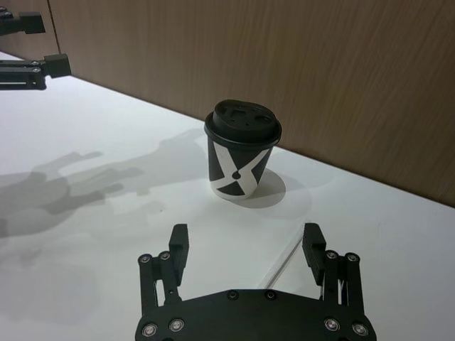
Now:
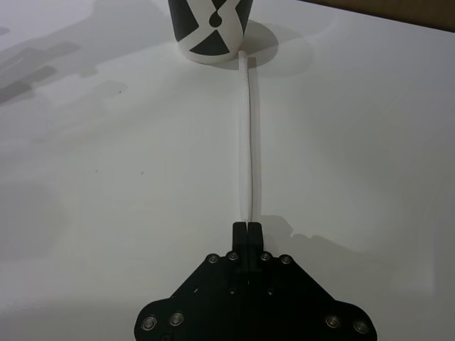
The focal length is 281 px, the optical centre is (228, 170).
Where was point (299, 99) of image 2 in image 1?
[292, 239]
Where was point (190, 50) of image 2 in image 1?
[217, 189]
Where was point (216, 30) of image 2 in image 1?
[236, 181]
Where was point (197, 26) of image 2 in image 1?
[224, 176]
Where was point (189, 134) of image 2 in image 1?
[202, 252]
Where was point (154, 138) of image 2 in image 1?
hidden
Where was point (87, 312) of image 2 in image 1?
out of view
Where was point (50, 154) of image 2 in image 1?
[103, 248]
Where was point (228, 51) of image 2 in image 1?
[244, 194]
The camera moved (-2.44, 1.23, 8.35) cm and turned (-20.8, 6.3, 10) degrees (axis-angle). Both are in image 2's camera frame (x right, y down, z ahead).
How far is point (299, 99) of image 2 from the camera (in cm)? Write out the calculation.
Match in image 1: (292, 239)
Lens distortion: small
With the camera's turn undone = (292, 239) rotated by (20.8, -6.3, -10) degrees = (261, 126)
Disparity in x = 261 - 299 = -38 px
Pixels from centre = 261 - 228 = 33 px
Depth = (focal length * move right - pixels from centre * move ahead) / disparity = (281 * (-2.44) - 33 * 8.35) / (-38) = (-685.64 - 275.55) / (-38) = -961.19 / (-38) = 25.3 cm
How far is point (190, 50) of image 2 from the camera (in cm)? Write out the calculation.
Match in image 1: (217, 189)
Lens distortion: small
With the camera's turn undone = (217, 189) rotated by (20.8, -6.3, -10) degrees = (179, 89)
Disparity in y = 89 - 50 = 39 px
Pixels from centre = 89 - 170 = -81 px
Depth = (focal length * move down - pixels from centre * move ahead) / disparity = (281 * 1.23 - (-81) * 8.35) / 39 = (345.63 - (-676.35)) / 39 = 1021.98 / 39 = 26.2 cm
